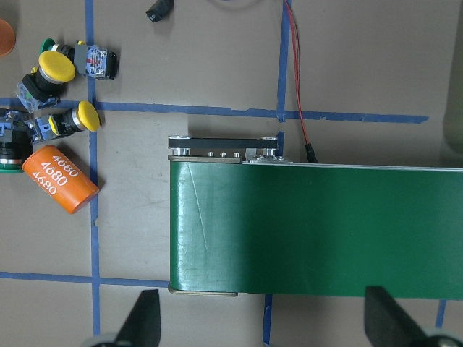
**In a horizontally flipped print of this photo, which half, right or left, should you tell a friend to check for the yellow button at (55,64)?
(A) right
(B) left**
A

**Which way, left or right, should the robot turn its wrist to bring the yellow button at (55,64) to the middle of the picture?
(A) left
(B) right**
A

